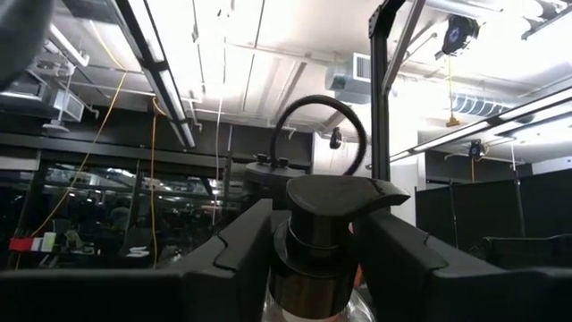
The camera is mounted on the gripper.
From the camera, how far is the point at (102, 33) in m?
About 3.24 m.

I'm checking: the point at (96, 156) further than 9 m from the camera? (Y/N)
N.

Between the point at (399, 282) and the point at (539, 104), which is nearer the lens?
The point at (399, 282).

